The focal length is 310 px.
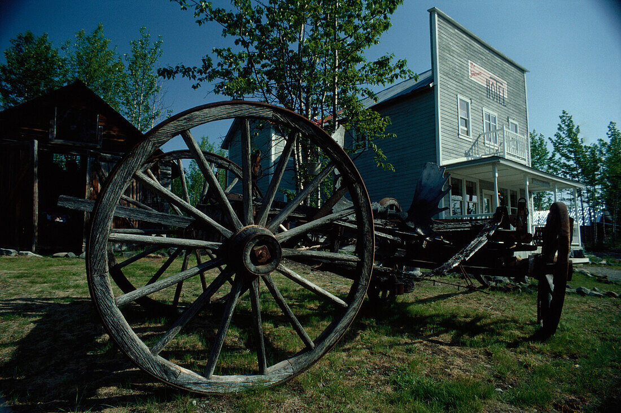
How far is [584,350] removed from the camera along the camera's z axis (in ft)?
10.4

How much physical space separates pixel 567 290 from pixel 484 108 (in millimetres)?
10756

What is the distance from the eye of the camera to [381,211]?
13.4ft

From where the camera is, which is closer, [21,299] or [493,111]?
[21,299]

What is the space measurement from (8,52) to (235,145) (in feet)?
51.3

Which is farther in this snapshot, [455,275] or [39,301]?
[455,275]

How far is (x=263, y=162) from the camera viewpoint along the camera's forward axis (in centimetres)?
1677

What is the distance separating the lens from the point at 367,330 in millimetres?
3658

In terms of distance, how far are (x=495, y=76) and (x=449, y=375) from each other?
1720cm

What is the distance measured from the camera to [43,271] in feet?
21.5

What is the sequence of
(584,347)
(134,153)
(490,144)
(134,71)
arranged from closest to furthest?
(134,153), (584,347), (490,144), (134,71)

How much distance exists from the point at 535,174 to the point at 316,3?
11.4 meters

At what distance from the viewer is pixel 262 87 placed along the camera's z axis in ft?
30.4

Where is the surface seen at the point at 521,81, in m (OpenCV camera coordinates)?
(11.82, -6.98, 17.14)

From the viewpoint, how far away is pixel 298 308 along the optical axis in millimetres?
4453

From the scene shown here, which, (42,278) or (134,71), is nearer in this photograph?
(42,278)

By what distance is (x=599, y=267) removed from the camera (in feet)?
37.9

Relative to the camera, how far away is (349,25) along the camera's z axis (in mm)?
8359

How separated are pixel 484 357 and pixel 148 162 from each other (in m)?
3.95

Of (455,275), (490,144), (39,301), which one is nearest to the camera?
(39,301)

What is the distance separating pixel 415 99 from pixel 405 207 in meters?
4.68

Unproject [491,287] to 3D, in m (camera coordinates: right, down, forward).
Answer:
(3.82, 1.72, 6.48)

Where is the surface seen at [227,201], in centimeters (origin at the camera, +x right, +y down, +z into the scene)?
(-60, -4, 221)
